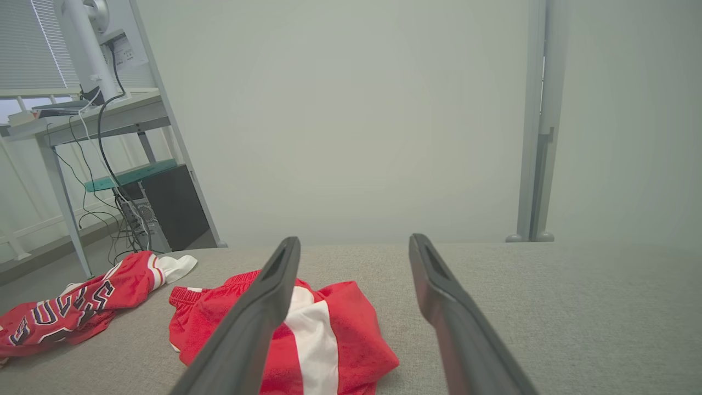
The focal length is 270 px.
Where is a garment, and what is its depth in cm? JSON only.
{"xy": [72, 317], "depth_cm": 33.8}
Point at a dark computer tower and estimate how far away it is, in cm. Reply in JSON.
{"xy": [162, 193], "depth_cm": 145.4}
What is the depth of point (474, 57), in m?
0.567
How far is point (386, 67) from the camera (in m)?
0.617
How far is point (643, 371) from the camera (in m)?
0.203
